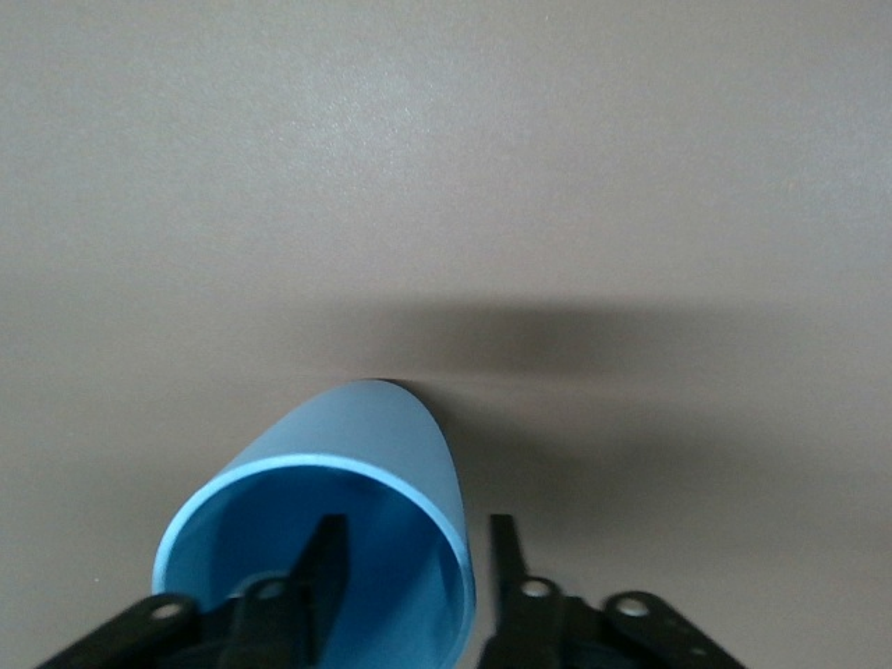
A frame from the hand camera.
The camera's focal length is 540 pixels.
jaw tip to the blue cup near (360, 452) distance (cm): 4.5
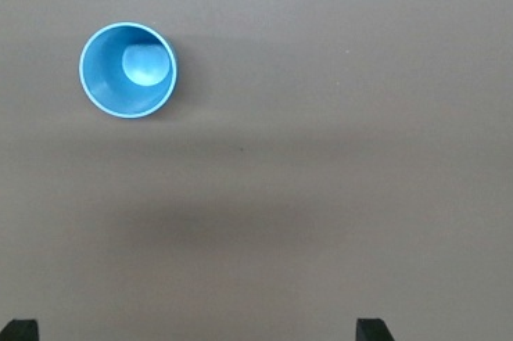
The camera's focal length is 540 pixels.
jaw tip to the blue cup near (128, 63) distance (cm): 40.4
